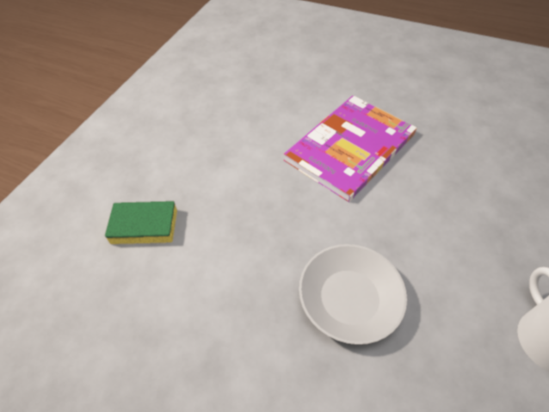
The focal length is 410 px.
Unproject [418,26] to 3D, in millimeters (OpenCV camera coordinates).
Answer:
(339, -423, 954)

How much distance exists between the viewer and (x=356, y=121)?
2.433 ft

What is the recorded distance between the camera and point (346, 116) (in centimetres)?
75.0

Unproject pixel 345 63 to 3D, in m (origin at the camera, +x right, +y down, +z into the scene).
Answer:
(0.153, -0.308, 0.875)

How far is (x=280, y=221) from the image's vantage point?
0.637 m

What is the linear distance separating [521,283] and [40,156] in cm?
182.7

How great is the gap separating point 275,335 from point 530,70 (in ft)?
2.499

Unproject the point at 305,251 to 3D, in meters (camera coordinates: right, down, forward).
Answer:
(0.046, 0.067, 0.605)

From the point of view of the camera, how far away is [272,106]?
31.37 inches

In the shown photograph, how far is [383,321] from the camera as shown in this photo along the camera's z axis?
529 mm

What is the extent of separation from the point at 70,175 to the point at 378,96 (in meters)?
0.593

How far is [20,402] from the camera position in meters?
0.489

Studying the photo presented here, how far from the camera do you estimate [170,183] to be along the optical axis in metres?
0.685

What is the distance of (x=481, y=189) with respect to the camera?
2.188 ft

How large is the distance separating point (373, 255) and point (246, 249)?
0.184 m

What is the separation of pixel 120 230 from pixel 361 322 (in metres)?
0.366

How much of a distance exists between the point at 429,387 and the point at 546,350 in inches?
5.51

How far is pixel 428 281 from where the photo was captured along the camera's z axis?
574mm
